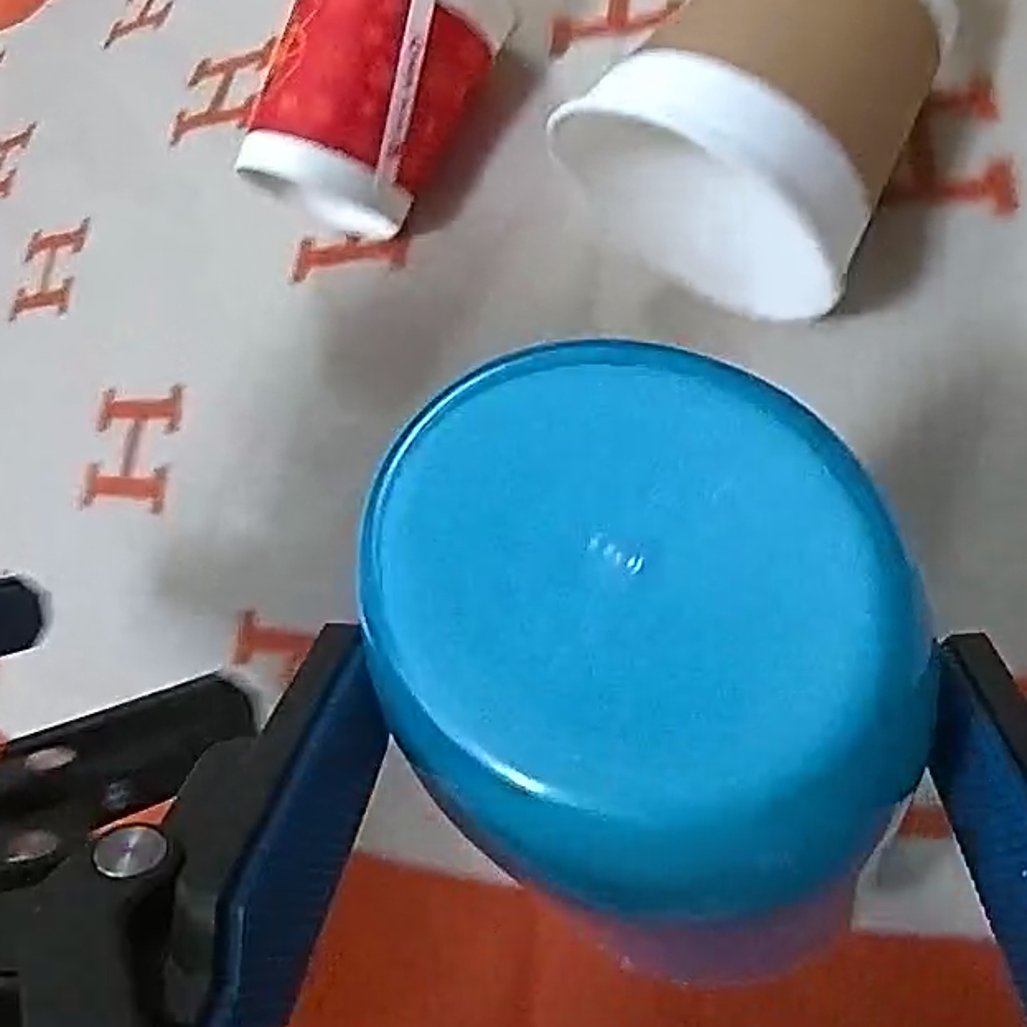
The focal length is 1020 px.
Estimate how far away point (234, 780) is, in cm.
8.4
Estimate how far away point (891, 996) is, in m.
0.184
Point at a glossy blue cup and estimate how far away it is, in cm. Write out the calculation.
Location: (632, 584)
Edges: (491, 856), (817, 421)
Size in the image = sqrt((817 - 491)^2 + (856 - 421)^2) = 544 px
Actual size ≈ 5.8 cm
Depth = focal length * actual size / size in the image = 1020 * 5.8 / 544 = 10.9 cm
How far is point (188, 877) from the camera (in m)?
0.071
